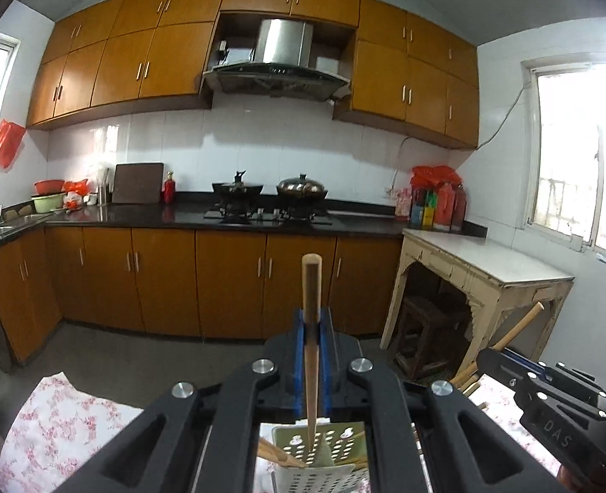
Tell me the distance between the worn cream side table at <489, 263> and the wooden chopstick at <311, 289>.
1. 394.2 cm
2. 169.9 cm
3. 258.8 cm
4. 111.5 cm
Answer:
4.
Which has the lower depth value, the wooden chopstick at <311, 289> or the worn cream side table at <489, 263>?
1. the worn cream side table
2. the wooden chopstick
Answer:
2.
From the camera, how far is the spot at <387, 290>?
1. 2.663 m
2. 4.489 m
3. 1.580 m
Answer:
3.
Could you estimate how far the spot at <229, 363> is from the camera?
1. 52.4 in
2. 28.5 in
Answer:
1.
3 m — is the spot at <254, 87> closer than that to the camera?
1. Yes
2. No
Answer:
1.
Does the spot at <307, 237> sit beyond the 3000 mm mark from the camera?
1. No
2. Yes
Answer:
1.
